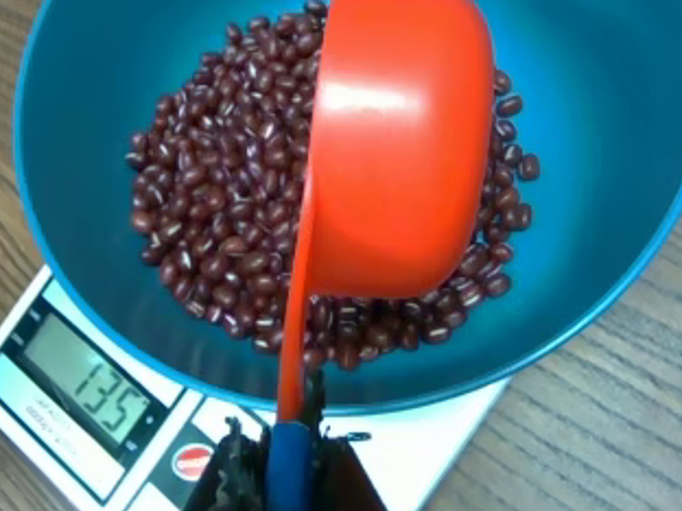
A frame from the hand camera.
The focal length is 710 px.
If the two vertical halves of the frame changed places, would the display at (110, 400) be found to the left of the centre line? no
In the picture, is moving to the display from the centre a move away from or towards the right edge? away from
